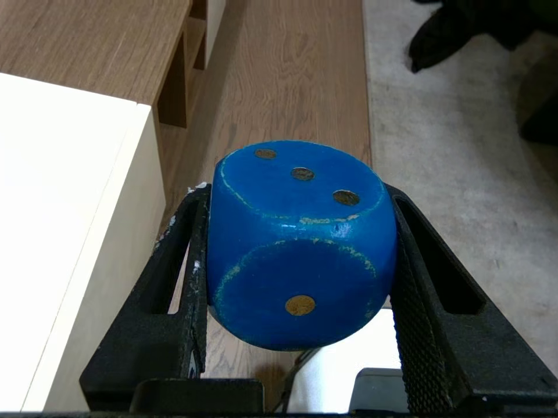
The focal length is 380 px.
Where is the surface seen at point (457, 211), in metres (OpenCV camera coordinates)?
(0.465, 0.007, 1.029)

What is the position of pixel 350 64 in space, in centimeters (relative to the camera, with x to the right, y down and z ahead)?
(21.7, -44.6, 120.0)

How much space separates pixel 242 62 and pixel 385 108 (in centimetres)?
44.0

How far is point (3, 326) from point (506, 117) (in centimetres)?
135.8

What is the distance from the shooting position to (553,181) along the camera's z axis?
1.142m

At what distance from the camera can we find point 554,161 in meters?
1.178

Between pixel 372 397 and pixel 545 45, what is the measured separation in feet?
4.780

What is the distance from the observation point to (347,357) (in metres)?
0.568

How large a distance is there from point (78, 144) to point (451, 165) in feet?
3.189

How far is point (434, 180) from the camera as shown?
106.0 centimetres

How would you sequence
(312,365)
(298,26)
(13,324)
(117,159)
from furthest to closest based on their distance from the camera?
(298,26), (312,365), (117,159), (13,324)

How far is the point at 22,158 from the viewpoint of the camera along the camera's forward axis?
0.419 meters

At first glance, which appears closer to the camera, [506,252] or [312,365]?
[312,365]

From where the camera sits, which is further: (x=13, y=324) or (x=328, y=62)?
(x=328, y=62)

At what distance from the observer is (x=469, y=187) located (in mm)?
1072

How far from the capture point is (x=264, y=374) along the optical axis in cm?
77.2

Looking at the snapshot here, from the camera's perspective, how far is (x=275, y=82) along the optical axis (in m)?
1.112
